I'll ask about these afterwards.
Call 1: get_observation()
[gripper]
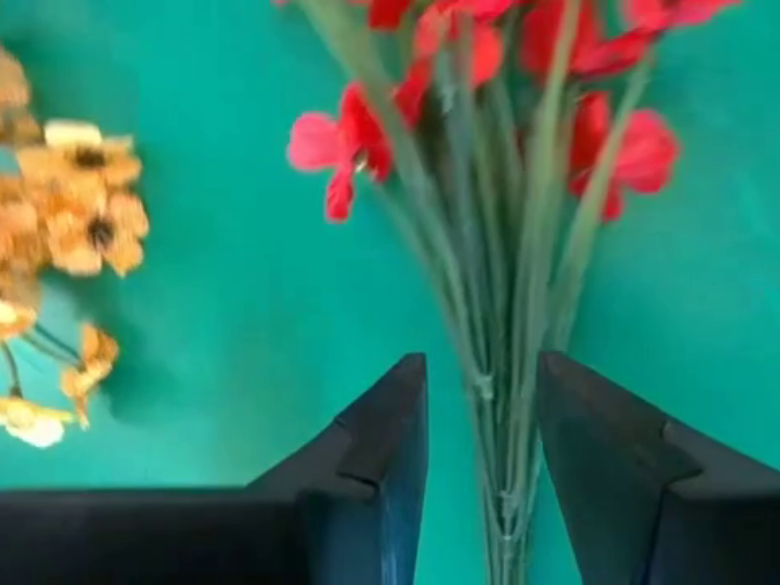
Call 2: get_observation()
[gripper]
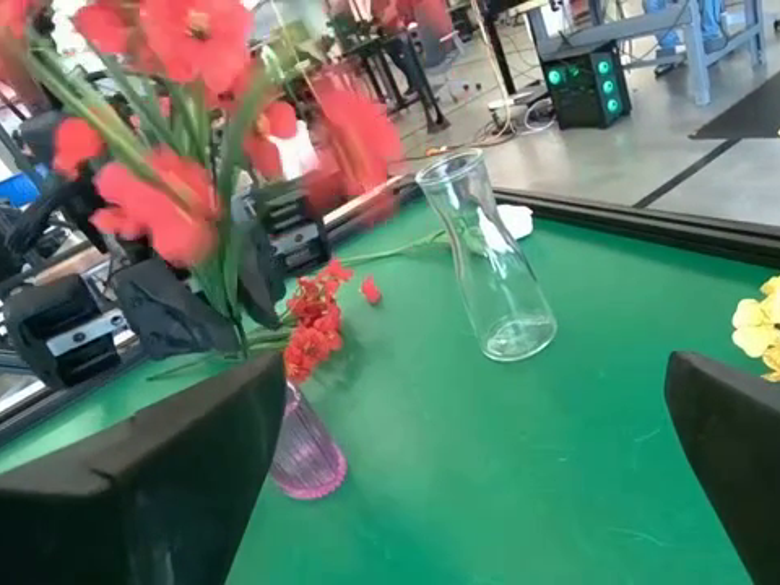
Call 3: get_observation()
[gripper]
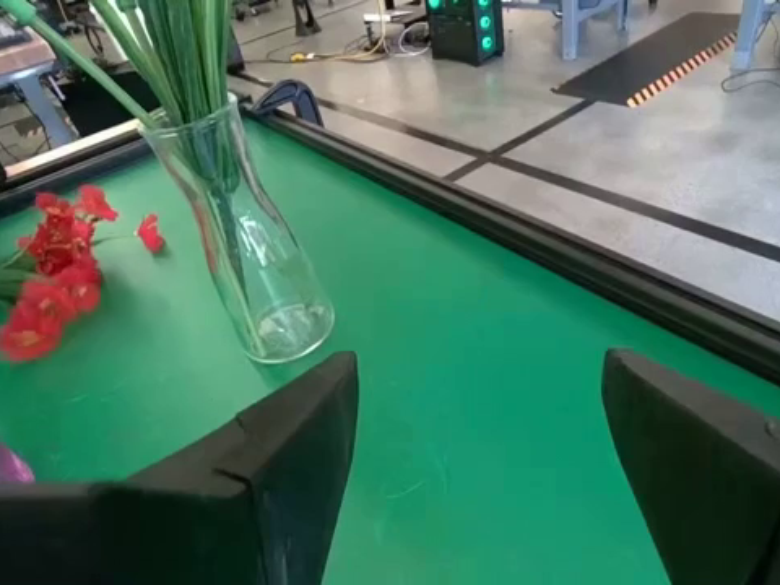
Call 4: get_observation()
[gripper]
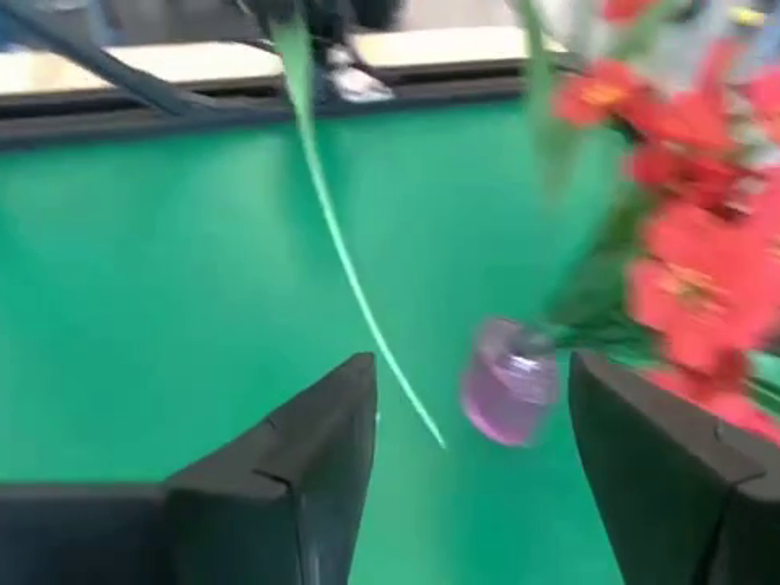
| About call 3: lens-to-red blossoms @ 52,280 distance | 36.7 cm |
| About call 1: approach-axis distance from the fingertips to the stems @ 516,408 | 3.2 cm |
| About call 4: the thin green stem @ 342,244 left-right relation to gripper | left |
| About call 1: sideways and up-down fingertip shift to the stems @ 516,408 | right 1.5 cm; down 2.8 cm |
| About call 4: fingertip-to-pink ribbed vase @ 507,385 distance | 23.0 cm |
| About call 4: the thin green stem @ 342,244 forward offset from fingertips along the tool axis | 36.4 cm |
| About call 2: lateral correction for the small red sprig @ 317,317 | left 10.8 cm |
